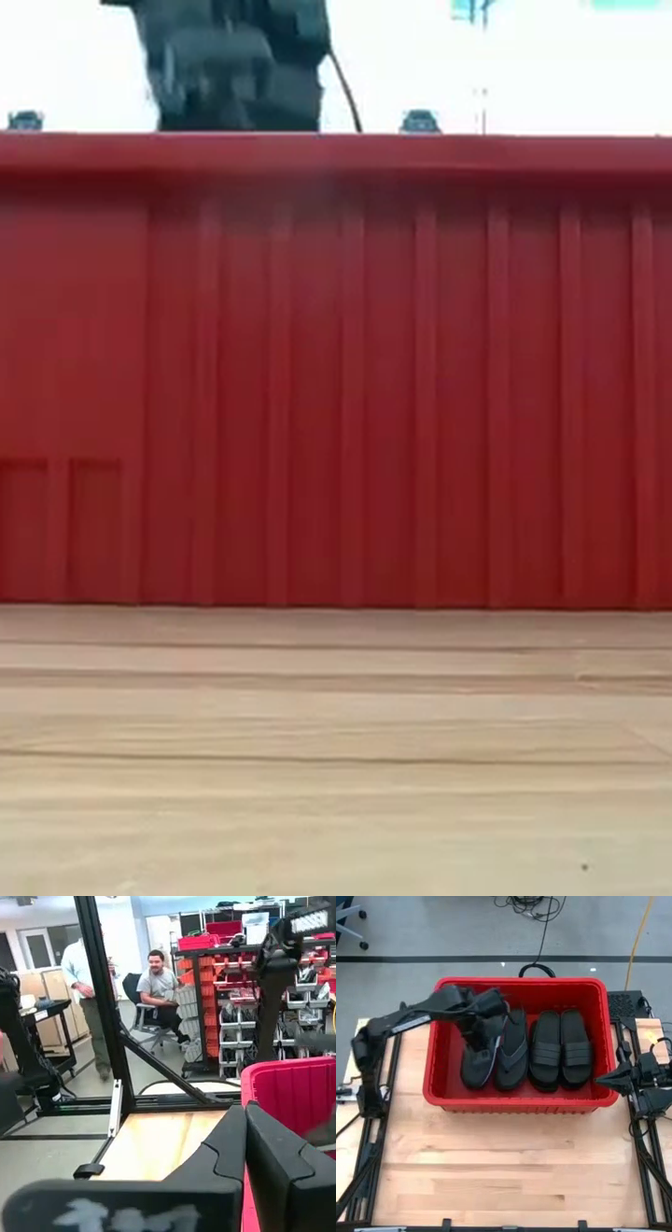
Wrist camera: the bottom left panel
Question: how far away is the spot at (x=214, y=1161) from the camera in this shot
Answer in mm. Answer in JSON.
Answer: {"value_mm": 63}

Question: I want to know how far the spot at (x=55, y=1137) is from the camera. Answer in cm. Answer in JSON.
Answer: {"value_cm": 245.7}

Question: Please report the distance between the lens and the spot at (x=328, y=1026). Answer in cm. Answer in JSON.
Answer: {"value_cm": 220.6}

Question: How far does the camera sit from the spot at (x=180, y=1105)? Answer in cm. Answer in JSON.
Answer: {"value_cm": 82.3}

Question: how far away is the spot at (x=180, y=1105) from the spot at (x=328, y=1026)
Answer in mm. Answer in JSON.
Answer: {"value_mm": 1896}

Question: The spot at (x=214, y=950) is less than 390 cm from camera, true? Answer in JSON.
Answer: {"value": true}

